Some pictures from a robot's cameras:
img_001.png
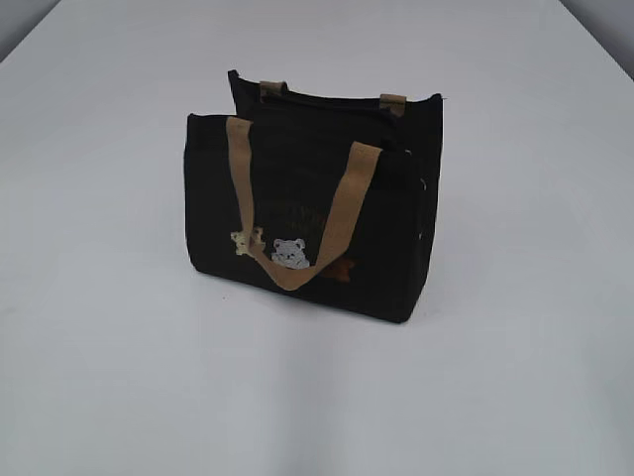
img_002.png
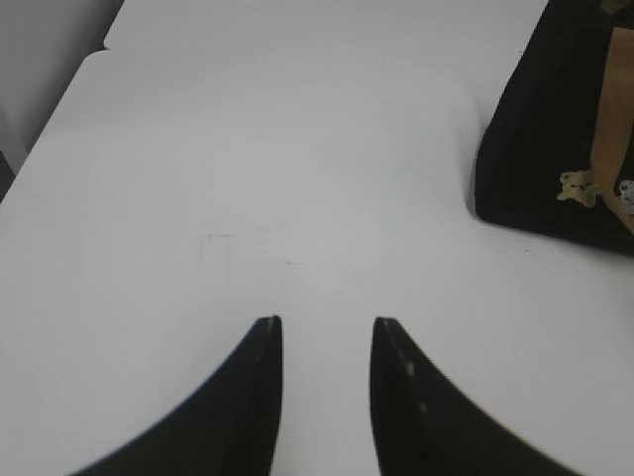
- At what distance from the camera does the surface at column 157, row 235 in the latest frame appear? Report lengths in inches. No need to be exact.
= 15
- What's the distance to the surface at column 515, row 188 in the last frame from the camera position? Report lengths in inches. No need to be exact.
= 15
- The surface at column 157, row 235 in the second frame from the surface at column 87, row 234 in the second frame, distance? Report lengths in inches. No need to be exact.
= 2
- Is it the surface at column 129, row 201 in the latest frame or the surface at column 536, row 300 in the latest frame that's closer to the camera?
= surface at column 536, row 300 in the latest frame
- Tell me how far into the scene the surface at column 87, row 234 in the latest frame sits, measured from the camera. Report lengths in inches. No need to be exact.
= 15
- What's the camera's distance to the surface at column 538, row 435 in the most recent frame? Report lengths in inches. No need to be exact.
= 12
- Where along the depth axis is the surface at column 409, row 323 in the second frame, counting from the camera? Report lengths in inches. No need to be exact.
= 14
